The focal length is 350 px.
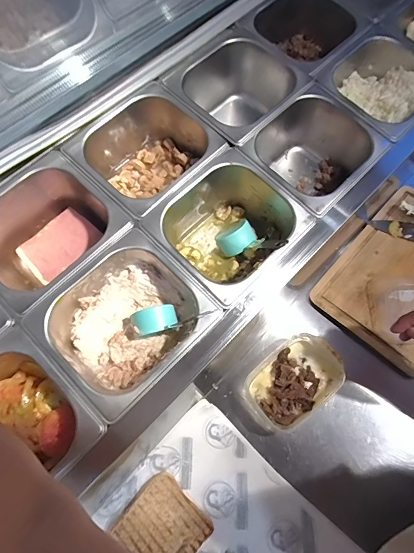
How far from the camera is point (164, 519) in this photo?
1.493 ft

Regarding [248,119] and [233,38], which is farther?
[248,119]

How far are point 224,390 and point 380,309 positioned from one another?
27.1cm

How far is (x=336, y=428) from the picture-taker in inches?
19.28

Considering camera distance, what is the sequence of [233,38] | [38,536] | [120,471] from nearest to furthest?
1. [38,536]
2. [120,471]
3. [233,38]

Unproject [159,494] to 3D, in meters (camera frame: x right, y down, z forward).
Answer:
(-0.060, 0.284, 0.466)

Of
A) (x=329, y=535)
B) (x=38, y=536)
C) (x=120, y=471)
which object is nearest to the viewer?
(x=38, y=536)

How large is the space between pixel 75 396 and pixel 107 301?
0.410 ft

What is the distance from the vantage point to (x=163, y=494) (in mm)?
466

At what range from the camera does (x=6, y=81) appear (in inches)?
18.68

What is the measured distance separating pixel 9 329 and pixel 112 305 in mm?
117

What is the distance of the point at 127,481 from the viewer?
0.483m

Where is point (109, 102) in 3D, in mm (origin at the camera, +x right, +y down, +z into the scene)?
(-140, -253, 529)

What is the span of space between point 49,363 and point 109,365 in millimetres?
73

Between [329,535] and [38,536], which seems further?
[329,535]

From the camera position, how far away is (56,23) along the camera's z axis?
1.783 feet

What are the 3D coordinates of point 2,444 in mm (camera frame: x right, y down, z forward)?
(-159, 132, 289)

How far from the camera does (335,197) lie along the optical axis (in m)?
0.463

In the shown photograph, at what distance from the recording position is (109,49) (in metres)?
0.533

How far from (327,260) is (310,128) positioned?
21.9 centimetres

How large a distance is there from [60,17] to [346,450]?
2.454ft

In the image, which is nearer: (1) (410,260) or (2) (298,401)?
(2) (298,401)

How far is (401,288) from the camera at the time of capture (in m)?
0.540
